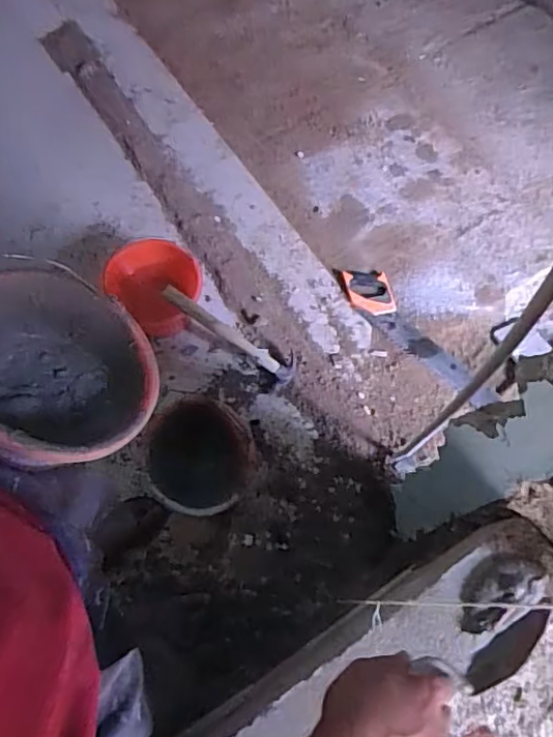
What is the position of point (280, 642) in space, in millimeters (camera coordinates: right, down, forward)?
(7, 554, 1167)

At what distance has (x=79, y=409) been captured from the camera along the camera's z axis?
2.389 ft

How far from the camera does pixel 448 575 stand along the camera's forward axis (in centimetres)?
62.6

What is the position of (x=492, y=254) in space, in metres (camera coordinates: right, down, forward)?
(0.565, -0.299, 1.507)

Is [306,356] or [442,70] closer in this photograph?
[306,356]

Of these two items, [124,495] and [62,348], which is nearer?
[62,348]

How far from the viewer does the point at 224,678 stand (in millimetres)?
1106

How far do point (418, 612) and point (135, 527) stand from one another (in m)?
0.804

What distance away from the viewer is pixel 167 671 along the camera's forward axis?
1.107 metres

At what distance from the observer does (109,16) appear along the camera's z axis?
1730 millimetres

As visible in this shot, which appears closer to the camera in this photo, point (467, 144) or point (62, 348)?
point (62, 348)

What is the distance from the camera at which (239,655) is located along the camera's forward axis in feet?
3.748

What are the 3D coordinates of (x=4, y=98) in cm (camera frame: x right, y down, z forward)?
(-79.3, -78.7, 168.2)

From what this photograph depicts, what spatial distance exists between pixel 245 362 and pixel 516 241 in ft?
2.568

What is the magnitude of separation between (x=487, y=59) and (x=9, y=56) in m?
1.437

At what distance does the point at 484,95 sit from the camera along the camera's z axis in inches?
64.40

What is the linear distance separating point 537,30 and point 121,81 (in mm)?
1240

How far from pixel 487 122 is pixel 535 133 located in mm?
136

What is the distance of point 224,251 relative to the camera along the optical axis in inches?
59.56

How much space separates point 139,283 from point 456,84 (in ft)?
3.567

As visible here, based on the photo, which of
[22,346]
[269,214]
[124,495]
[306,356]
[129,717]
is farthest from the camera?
[269,214]

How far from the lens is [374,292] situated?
1.474m

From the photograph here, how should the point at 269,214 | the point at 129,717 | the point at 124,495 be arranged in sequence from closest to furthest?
1. the point at 129,717
2. the point at 124,495
3. the point at 269,214
